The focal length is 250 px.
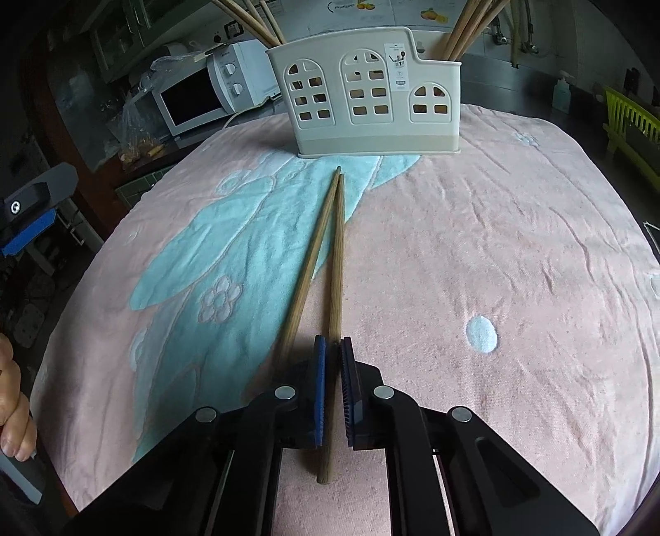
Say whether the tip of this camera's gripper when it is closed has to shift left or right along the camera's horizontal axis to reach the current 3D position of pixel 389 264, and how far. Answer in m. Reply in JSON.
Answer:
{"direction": "right", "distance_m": 0.037}

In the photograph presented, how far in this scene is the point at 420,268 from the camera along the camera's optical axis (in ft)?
0.501

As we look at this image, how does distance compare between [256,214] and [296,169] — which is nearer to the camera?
[256,214]

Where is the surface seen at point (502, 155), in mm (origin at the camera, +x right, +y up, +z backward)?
(202, 146, -219)

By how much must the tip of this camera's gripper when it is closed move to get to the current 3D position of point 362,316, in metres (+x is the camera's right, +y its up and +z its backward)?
(0.018, 0.016, -0.012)

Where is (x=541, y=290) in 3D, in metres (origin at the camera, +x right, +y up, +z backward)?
(0.136, -0.007, -0.120)

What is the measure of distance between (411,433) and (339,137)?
0.277 m

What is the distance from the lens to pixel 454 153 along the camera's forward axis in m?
0.230

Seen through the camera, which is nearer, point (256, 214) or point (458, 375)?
point (458, 375)

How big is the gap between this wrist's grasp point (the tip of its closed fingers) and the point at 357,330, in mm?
19

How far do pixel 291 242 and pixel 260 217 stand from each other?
0.054 meters

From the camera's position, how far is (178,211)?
0.275 m

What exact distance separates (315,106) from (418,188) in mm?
142

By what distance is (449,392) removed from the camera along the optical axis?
0.105 m

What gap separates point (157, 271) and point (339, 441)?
0.222 metres

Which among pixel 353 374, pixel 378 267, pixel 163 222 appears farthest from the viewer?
pixel 163 222

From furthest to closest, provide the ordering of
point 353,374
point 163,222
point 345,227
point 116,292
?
point 163,222, point 116,292, point 345,227, point 353,374

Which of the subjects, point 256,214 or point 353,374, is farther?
point 256,214

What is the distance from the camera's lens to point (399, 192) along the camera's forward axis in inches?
7.98

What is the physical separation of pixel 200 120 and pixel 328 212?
2.810ft

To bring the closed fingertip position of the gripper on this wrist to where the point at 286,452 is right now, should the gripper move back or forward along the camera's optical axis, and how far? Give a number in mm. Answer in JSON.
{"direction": "back", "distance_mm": 26}

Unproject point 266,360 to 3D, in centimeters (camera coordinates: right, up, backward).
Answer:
(-3.6, -4.5, -13.7)

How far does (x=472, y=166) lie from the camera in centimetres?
21.1

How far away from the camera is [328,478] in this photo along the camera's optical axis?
0.091 m

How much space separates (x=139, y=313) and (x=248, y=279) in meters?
0.119

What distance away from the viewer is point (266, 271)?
17.8 centimetres

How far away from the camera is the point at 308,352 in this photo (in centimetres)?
13.5
